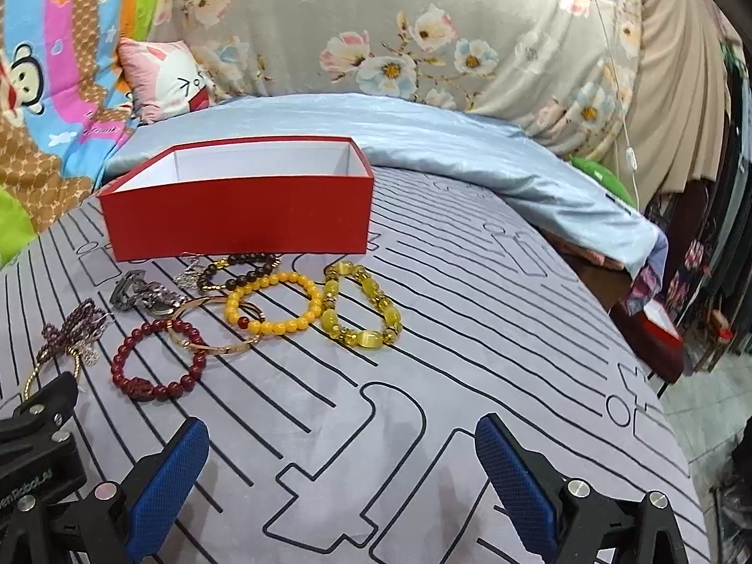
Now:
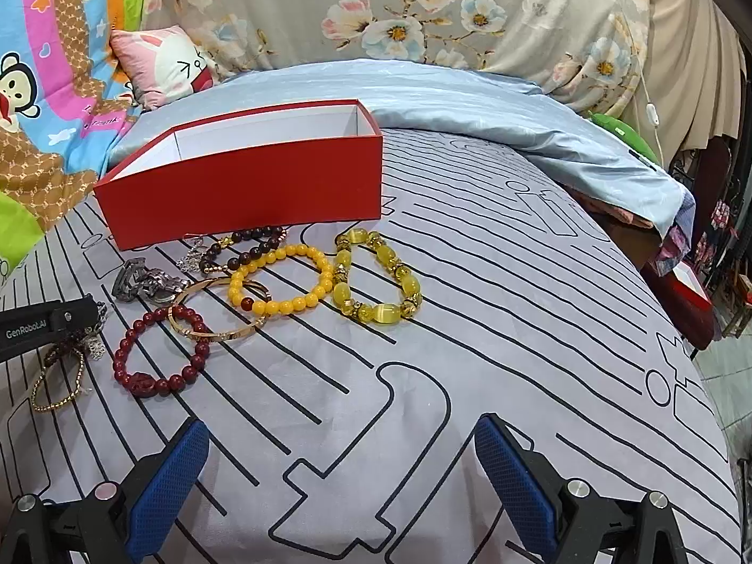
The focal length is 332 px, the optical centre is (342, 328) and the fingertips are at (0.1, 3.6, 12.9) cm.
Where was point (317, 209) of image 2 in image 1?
[308, 240]
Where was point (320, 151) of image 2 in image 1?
[314, 187]
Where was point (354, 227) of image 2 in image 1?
[342, 260]
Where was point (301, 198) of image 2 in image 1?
[293, 229]
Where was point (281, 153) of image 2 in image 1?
[276, 185]
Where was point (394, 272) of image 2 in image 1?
[377, 303]
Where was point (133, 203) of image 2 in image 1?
[134, 217]
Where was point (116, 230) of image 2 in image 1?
[115, 241]
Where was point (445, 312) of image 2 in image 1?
[422, 340]
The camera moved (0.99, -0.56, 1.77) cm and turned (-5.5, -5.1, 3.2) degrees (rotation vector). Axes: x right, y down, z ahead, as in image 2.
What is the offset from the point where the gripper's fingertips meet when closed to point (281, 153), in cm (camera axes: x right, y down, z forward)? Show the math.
In image 1: (276, 185)
Lens distortion: too large to triangulate
Estimated depth ~ 19.4 cm
Right of the camera ~ -4.0 cm
Down from the camera ~ -11.6 cm
From the fingertips = (right, down, depth) - fingertips = (-4.0, -11.6, 19.4) - (0.1, 3.6, 12.9) = (-4.1, -15.2, 6.5) cm
Is that point where the fingertips would close? no
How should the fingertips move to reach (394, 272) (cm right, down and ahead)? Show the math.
In image 1: (377, 303)
Lens distortion: small
With the camera's turn undone = (377, 303) rotated by (5.5, 5.1, -3.2) degrees = (405, 267)
Disparity in x = 405 - 394 = 11 px
Pixels from centre = 405 - 342 = 63 px
Depth = (focal length * move right - pixels from centre * move ahead) / disparity = (332 * 0.99 - 63 * 1.77) / 11 = (328.68 - 111.51) / 11 = 217.17 / 11 = 19.7 cm
Right of the camera = (x - centre x) * depth / focal length = (394 - 342) * 19.7 / 332 = 3.1 cm
Down from the camera = (y - centre y) * depth / focal length = (272 - 328) * 19.7 / 332 = -3.3 cm
From the fingertips = (right, down, depth) - fingertips = (3.1, -3.3, 19.7) - (0.1, 3.6, 12.9) = (3.0, -6.9, 6.8) cm
Is that point where the fingertips would close? no
